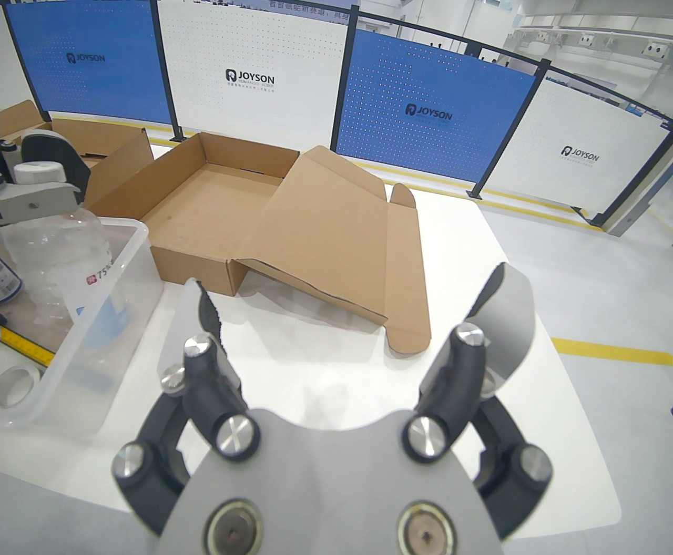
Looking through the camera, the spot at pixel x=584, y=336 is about one hundred forty-two centimetres away.
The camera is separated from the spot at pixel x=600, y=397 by one hundred fifteen centimetres.
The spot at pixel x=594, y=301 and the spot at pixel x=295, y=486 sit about two hundred forty centimetres from each other.
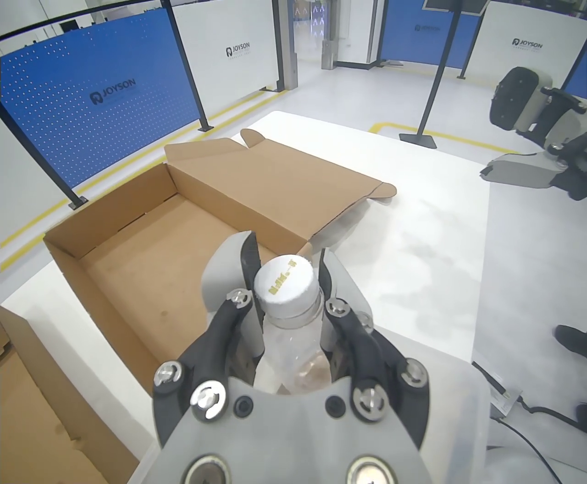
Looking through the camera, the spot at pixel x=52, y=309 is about twenty-nine centimetres away.
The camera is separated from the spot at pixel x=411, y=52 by three hundred nineteen centimetres.
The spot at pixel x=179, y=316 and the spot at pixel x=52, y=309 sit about twenty centimetres from each other.
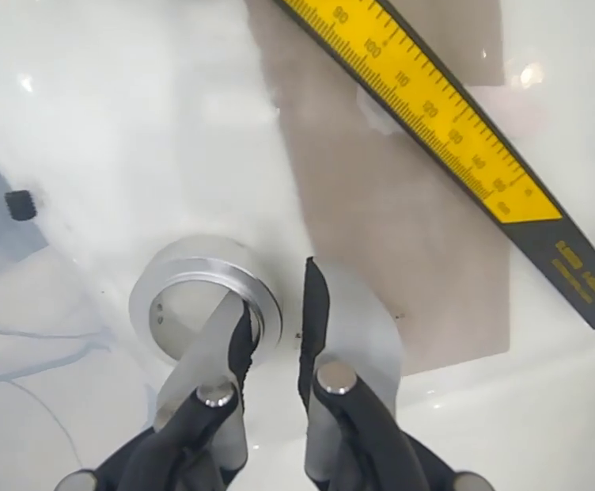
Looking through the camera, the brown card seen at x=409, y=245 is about twelve centimetres away.
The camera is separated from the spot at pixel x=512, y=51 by ten centimetres.
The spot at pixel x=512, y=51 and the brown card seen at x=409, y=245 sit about six centimetres from each other.
